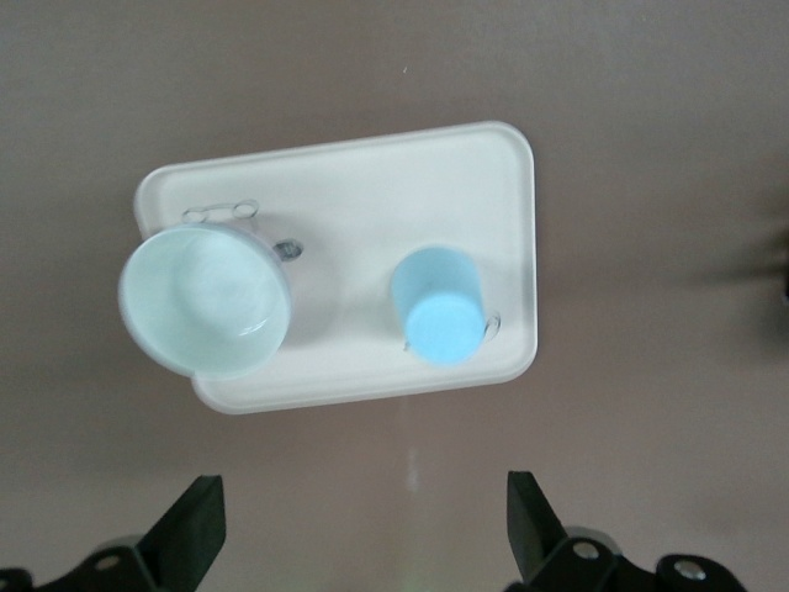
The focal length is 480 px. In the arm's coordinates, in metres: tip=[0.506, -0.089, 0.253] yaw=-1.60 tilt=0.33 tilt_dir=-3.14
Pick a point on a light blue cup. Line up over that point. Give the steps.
Light blue cup: pixel (437, 292)
Spot straight below the gripper: (380, 253)
Offset right in the image ≈ 0.039 m
Offset up in the image ≈ -0.003 m
Image right, in the arm's axes = (cos(yaw), sin(yaw)) = (cos(-1.60), sin(-1.60)) = (-0.029, -1.000)
Image up, in the arm's axes = (-sin(yaw), cos(yaw)) = (1.000, -0.029)
Move = offset right · image right + offset up · image up = 0.039 · (-0.029, -1.000) + (-0.003) · (1.000, -0.029) = (-0.004, -0.039) m
Target = tip + move = (0.506, -0.089) + (-0.004, -0.039) = (0.502, -0.128) m
Length of the move = √((-0.004)² + (-0.039)²) = 0.039 m
Lined up before the move (within 0.02 m)? 0.039 ≥ 0.02, so no
